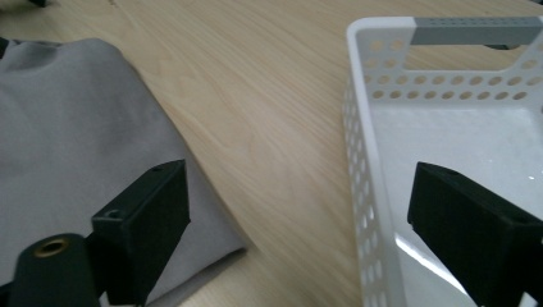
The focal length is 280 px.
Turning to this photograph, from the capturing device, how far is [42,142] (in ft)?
0.61

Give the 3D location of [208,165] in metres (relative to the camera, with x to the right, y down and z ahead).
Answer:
(-0.049, 0.010, 0.216)

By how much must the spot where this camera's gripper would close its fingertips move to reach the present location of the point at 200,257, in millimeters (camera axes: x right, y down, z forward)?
(-50, 55, 50)

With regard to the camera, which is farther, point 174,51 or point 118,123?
point 174,51

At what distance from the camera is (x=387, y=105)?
0.23 m

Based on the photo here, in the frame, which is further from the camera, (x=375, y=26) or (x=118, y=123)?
(x=118, y=123)

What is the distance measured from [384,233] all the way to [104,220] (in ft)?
0.32

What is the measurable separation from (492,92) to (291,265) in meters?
0.21

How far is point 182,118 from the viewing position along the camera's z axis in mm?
241

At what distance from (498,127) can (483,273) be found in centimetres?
21.2

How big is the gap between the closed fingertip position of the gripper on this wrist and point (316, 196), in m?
0.10

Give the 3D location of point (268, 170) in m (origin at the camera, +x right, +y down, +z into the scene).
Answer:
(-0.002, 0.013, 0.213)

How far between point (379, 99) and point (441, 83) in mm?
47

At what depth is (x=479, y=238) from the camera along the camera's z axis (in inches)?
2.71

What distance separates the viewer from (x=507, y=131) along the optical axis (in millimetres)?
222

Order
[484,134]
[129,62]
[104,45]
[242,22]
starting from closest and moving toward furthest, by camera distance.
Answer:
[484,134] < [104,45] < [129,62] < [242,22]

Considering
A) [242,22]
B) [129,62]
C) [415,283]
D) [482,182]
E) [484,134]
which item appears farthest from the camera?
[242,22]

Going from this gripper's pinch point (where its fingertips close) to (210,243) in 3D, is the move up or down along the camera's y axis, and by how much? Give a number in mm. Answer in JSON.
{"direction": "down", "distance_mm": 47}

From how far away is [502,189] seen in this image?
198 millimetres

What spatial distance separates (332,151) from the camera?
8.64 inches

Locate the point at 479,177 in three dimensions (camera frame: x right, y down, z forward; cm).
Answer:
(15.4, 1.8, 20.3)

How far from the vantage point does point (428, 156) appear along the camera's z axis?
0.21 meters

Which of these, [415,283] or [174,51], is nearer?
[415,283]

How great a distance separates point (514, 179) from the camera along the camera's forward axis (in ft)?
0.66

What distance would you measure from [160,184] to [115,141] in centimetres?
14.2

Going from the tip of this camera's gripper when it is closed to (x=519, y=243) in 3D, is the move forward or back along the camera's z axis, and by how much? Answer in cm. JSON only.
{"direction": "back", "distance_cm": 5.2}

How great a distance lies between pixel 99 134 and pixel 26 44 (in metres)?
0.12
